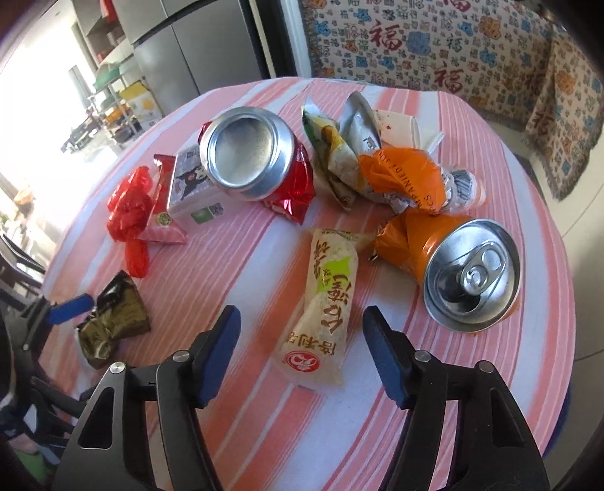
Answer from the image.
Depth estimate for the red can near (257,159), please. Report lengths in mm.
113 mm.
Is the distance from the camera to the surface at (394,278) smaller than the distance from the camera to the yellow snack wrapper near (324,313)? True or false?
False.
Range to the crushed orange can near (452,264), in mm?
82 mm.
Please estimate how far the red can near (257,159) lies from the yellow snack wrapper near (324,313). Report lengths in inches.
3.3 in.
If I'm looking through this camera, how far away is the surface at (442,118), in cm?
19.3 cm.
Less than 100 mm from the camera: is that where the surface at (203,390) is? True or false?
True.
